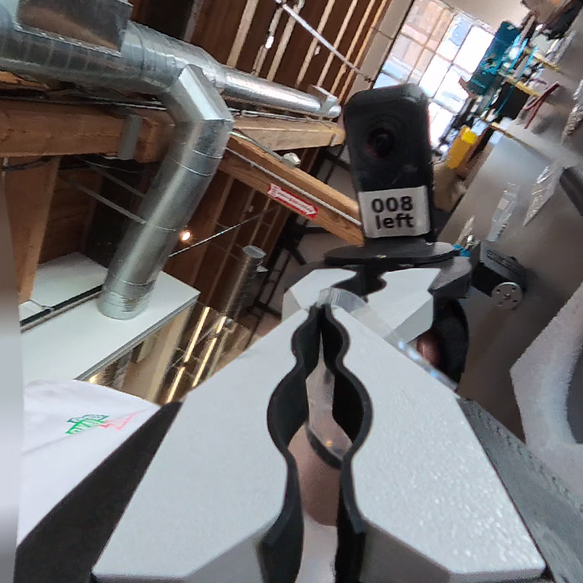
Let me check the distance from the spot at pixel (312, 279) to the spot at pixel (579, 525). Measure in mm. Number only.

181

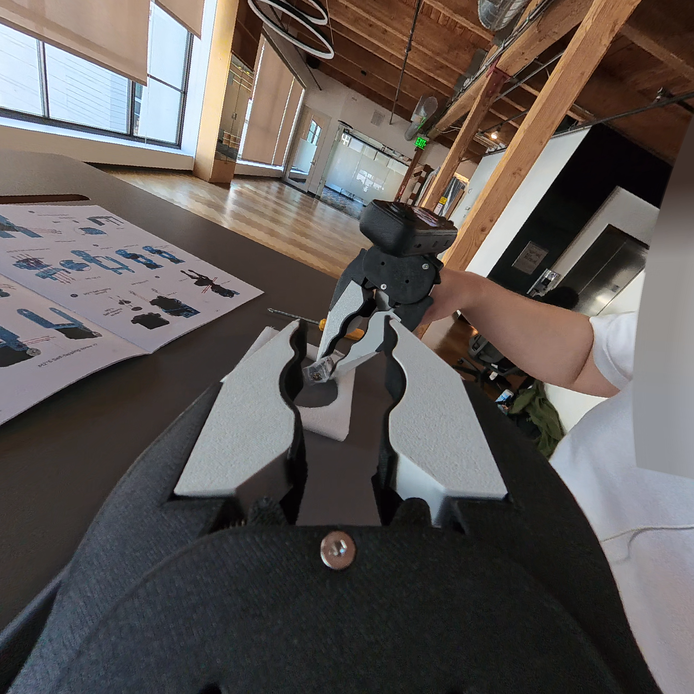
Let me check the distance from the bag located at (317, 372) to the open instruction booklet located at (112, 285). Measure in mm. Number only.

233

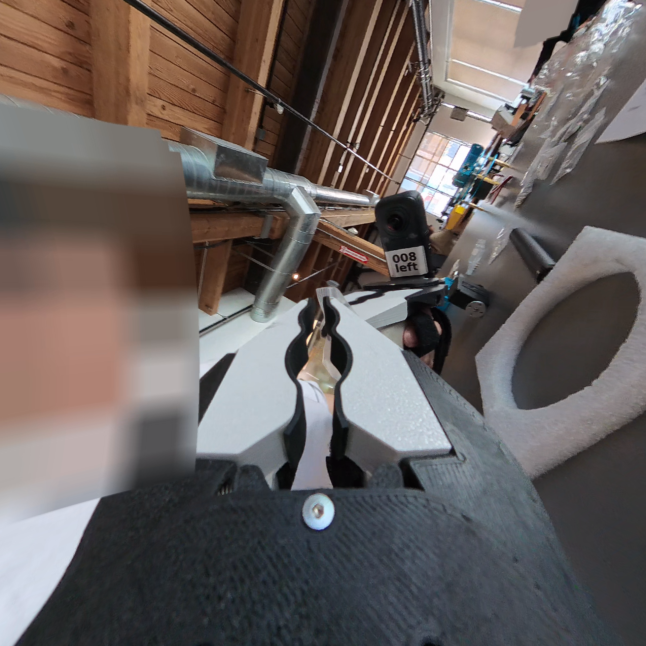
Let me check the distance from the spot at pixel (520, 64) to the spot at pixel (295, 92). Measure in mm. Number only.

4654

